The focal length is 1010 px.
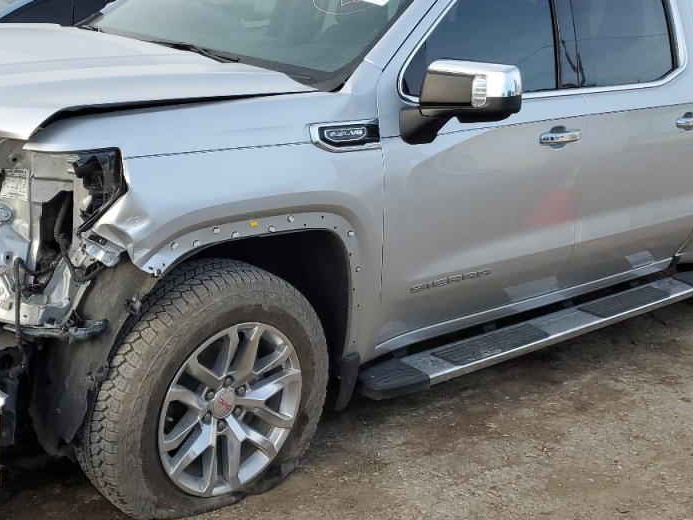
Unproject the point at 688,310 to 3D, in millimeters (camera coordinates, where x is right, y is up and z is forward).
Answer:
(2120, -310, 6439)

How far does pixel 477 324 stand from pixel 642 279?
5.13 ft

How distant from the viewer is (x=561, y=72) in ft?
14.5

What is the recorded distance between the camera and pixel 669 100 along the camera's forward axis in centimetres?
496

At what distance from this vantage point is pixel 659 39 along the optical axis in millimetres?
5088

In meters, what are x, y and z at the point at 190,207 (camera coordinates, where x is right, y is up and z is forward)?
(-0.46, 0.15, 2.97)

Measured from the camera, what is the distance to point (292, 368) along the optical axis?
3.48m

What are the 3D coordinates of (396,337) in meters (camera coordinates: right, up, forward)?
(0.19, -0.30, 3.94)

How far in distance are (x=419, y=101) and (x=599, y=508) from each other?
5.33 ft

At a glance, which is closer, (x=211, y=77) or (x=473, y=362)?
(x=211, y=77)

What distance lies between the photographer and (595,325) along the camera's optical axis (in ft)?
15.4

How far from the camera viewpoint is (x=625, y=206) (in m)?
4.80

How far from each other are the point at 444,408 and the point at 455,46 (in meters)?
1.65

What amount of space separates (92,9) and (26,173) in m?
6.81

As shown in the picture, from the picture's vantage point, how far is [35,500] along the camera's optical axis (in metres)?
3.47

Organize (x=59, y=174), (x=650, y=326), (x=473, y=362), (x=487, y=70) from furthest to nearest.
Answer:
(x=650, y=326)
(x=473, y=362)
(x=487, y=70)
(x=59, y=174)

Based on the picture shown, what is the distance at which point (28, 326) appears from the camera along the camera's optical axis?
2887mm

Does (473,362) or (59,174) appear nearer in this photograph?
(59,174)

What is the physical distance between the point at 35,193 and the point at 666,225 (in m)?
3.39

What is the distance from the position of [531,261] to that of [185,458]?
1.80 meters

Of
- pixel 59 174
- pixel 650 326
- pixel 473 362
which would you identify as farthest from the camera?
pixel 650 326

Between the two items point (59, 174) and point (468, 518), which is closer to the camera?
point (59, 174)

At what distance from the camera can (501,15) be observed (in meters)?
4.16
